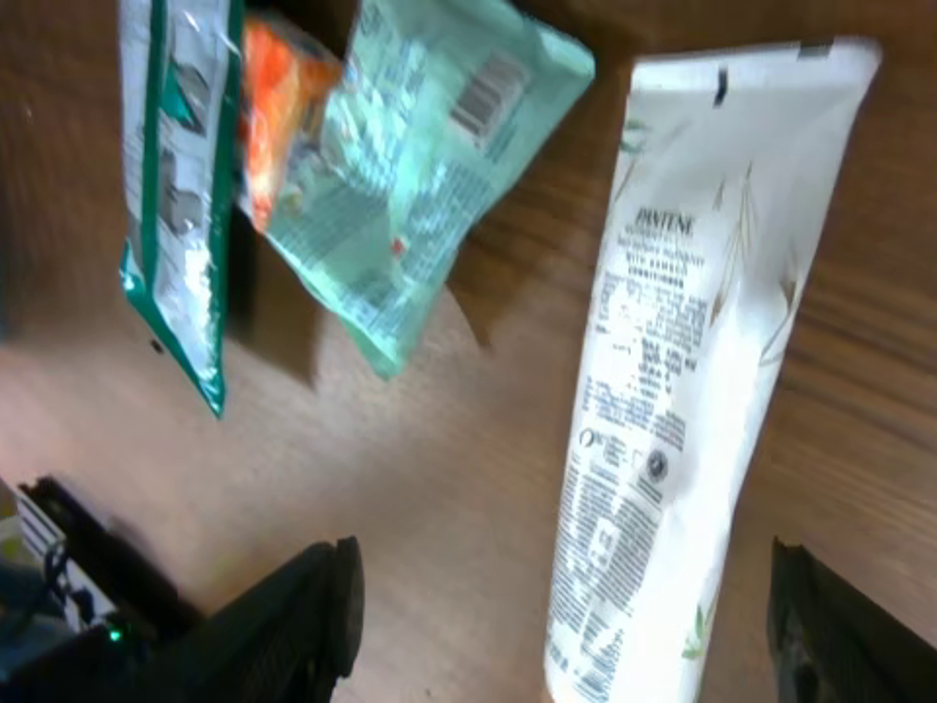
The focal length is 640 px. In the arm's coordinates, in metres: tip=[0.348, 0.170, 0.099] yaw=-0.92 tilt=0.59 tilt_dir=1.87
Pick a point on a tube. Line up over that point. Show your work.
Tube: pixel (740, 114)
Going straight down, the gripper lands at: (749, 395)
Gap right in the image ≈ -0.003 m
Gap up in the image ≈ 0.077 m
Image right, in the arm's axes = (cos(yaw), sin(yaw)) = (cos(-0.92), sin(-0.92)) = (0.606, -0.796)
Image up, in the arm's axes = (-sin(yaw), cos(yaw)) = (0.796, 0.606)
Move = gap right * image right + gap up * image up = -0.003 * (0.606, -0.796) + 0.077 * (0.796, 0.606) = (0.059, 0.049) m
New position = tip + move = (0.348, 0.170) + (0.059, 0.049) = (0.407, 0.219) m
Distance to move = sqrt(0.059^2 + 0.049^2) = 0.077 m
Lined up to begin with (within 0.02 m)? 0.077 >= 0.02, so no
